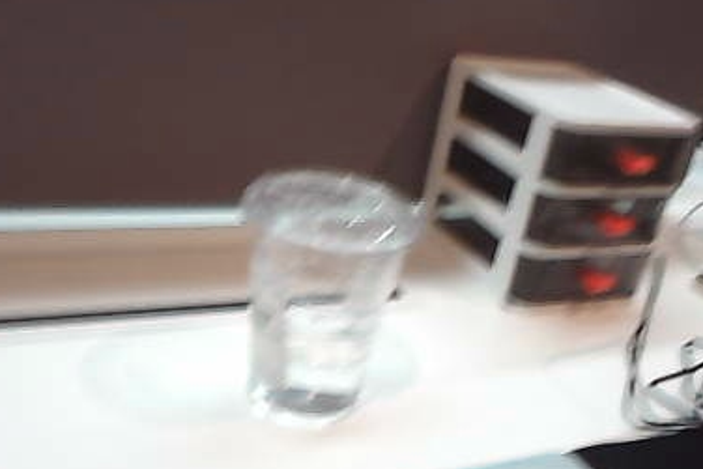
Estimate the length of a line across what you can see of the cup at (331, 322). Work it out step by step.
True span ≈ 13.7 cm
Edges: (331, 172), (331, 419)
Apparent span = 419 − 172 = 247 px
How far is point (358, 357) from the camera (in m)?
0.460
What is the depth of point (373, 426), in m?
0.479
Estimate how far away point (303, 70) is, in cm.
64.6
